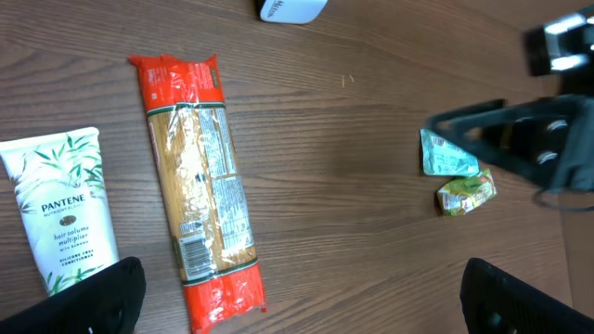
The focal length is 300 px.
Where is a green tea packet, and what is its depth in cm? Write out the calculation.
Pixel: (465, 193)
Edge pixels: (462, 179), (473, 208)
Size in the image = sqrt((473 - 462)**2 + (208 - 179)**2) = 31 px
Physical size ~ 5.6 cm
Distance from the camera = focal length * physical size / size in the image = 300 * 5.6 / 31 = 54.2 cm
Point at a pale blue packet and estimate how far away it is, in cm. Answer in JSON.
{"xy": [448, 161], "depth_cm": 53.8}
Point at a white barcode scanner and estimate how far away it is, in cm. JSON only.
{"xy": [293, 13], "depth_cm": 40.5}
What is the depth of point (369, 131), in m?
0.48
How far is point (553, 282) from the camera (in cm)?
71.6
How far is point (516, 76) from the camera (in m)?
0.74
